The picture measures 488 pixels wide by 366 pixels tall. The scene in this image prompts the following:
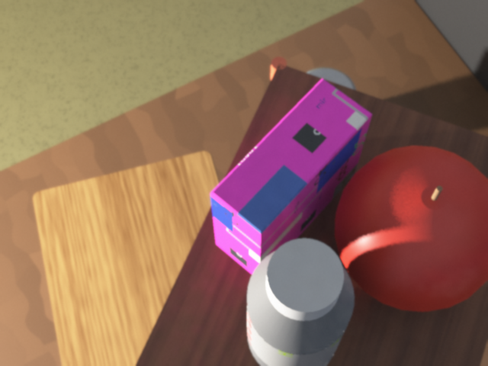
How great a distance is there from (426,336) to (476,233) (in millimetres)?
74

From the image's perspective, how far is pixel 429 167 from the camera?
0.350 metres

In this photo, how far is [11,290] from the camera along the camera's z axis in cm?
86.7

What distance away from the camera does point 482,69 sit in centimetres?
95.9

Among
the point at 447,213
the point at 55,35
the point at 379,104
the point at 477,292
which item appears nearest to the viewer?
the point at 447,213

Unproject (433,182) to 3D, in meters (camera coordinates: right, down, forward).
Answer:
(0.084, 0.000, 0.345)

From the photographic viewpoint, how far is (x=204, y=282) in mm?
402

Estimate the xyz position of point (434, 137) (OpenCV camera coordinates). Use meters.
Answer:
(0.107, -0.025, 0.436)

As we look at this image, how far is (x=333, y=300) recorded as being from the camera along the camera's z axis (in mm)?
299

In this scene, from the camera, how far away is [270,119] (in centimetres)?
44.2

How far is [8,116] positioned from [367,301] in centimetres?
169.4

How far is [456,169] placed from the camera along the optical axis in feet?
1.153

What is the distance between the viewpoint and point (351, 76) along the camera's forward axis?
38.55 inches

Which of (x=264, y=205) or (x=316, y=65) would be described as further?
(x=316, y=65)

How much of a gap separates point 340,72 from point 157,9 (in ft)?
4.355

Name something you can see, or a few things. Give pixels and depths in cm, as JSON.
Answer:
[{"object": "bottle", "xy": [298, 305], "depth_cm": 29.8}]

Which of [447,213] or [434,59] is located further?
[434,59]

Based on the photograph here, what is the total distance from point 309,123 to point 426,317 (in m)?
0.118
